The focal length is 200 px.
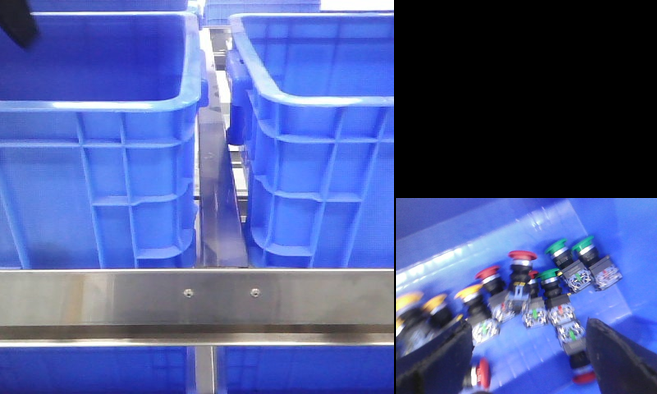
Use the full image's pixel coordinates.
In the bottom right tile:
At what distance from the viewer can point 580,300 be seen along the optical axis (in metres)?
0.30

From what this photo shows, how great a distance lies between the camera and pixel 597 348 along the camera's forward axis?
10.0cm

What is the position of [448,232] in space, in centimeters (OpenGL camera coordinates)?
(-11.8, 8.2, -30.5)

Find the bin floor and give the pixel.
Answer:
(518, 235)

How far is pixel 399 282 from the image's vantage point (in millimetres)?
289

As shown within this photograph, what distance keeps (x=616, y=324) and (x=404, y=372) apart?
11.68 inches

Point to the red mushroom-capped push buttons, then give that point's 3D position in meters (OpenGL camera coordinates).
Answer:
(522, 257), at (-0.005, 0.036, -0.246)

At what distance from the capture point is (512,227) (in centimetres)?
31.4

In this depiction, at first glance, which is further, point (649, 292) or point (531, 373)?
point (531, 373)

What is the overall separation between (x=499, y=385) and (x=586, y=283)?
0.614ft

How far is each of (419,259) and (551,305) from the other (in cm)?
20.4

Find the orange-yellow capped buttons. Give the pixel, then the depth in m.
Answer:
(435,305), 0.261 m

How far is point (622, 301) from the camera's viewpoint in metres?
0.31

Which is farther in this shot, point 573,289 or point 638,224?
point 573,289

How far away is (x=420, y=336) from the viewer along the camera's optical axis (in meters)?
0.22

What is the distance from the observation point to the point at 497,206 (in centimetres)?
31.7

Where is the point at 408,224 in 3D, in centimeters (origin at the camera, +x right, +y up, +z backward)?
(-16.2, 8.5, -27.7)

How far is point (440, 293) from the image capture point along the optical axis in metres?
0.29

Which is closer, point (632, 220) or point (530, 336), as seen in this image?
point (632, 220)

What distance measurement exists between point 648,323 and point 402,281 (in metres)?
0.35
